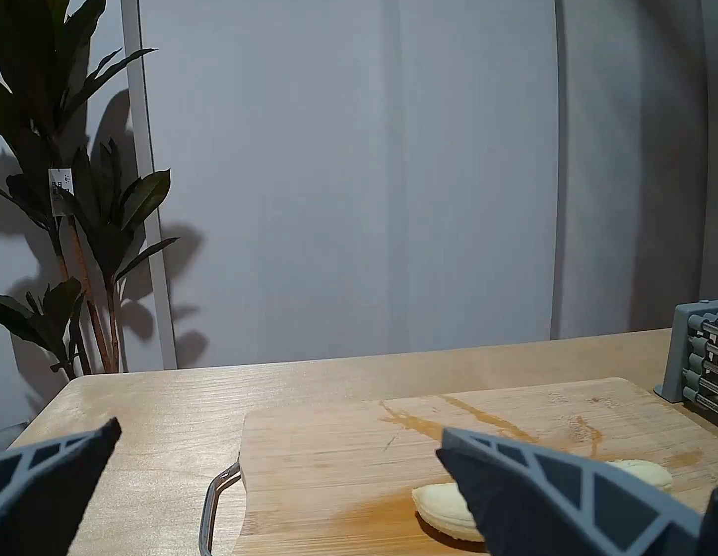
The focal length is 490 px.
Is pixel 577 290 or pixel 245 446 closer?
pixel 245 446

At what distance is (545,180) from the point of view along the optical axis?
1572 millimetres

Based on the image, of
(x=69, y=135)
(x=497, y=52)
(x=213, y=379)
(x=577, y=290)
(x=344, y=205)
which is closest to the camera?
(x=213, y=379)

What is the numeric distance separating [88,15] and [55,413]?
1.035 m

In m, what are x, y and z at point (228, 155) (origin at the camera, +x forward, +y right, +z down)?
(1.572, -0.427, -0.413)

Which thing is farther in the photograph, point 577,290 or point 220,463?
point 577,290

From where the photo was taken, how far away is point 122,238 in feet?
4.217

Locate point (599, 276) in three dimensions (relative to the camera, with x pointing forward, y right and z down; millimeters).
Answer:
(1888, 920, -9)

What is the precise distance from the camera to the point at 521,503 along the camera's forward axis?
82mm

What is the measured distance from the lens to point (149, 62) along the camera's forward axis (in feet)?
4.824

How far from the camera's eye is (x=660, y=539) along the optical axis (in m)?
0.064

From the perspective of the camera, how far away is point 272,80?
61.02 inches

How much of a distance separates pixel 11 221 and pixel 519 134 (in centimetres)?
159.0

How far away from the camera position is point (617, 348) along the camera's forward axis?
0.583 metres

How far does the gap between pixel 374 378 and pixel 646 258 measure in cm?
178.6

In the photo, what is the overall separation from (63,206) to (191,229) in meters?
0.484

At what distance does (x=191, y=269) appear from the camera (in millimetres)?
1625

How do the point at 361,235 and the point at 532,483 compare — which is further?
the point at 361,235

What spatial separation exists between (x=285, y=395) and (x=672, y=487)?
0.331m

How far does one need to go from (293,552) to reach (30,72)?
121.8 centimetres

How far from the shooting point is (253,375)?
527 mm

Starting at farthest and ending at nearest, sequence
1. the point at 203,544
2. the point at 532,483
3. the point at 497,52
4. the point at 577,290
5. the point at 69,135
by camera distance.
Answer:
the point at 577,290, the point at 497,52, the point at 69,135, the point at 203,544, the point at 532,483

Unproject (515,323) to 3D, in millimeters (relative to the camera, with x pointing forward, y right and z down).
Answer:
(1653, 525, 147)
